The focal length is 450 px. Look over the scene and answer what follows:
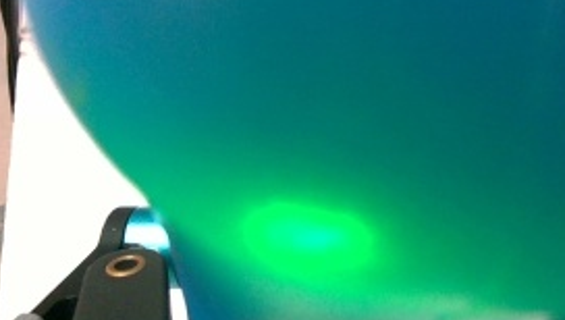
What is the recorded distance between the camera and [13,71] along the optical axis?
279mm

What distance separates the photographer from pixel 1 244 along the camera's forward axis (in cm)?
28.7

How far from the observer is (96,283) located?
71 mm

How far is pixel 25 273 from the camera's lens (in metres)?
0.184

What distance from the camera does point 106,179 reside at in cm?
21.6

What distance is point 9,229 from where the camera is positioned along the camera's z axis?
19.8 cm

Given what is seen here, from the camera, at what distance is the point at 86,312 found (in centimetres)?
6.5

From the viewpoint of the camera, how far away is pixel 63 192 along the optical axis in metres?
0.211

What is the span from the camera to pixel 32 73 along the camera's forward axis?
0.267m
